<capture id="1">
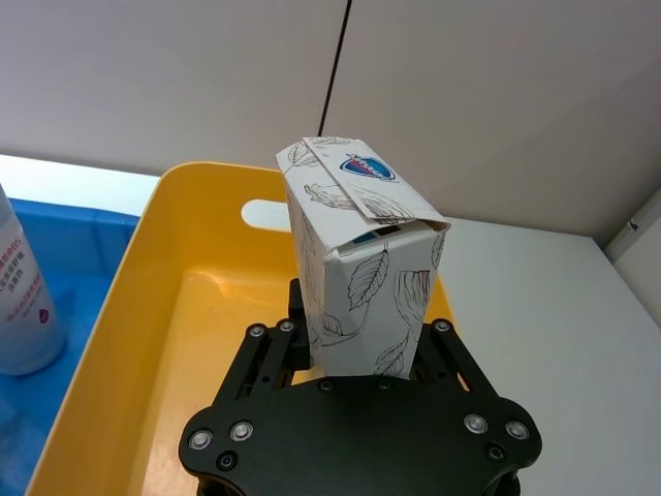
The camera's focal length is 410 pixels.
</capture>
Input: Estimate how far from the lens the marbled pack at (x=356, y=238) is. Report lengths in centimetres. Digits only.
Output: 9.8
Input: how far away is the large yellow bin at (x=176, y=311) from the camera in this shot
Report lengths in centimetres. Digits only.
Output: 34.0
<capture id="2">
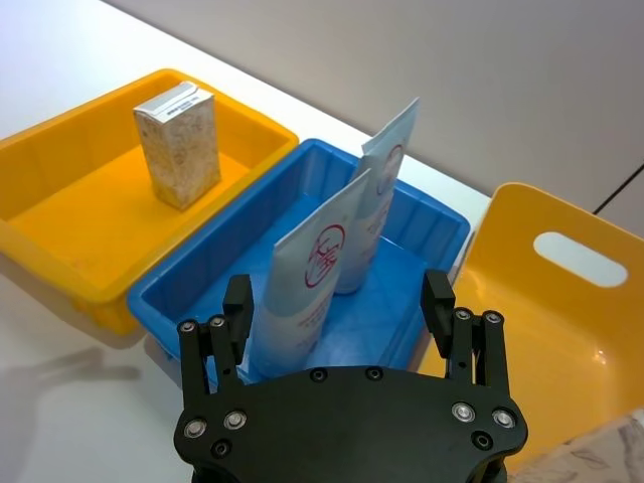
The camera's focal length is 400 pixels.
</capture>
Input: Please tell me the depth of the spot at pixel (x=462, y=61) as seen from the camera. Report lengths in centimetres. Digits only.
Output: 41.3
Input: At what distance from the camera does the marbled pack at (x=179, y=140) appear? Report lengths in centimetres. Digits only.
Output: 33.7
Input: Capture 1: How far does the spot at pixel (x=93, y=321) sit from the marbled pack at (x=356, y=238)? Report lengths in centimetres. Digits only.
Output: 31.1
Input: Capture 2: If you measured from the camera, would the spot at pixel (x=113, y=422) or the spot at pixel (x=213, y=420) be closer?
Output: spot at pixel (x=213, y=420)
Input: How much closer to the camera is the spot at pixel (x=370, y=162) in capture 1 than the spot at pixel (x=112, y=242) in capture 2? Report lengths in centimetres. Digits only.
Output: 22.9
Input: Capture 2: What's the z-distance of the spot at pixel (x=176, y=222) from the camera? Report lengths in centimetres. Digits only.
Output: 38.4
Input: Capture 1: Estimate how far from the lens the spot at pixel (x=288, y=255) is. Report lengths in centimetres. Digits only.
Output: 37.7
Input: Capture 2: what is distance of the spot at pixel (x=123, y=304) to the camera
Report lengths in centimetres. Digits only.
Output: 26.6
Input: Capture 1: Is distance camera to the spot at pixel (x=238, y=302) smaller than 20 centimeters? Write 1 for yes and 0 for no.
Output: 0
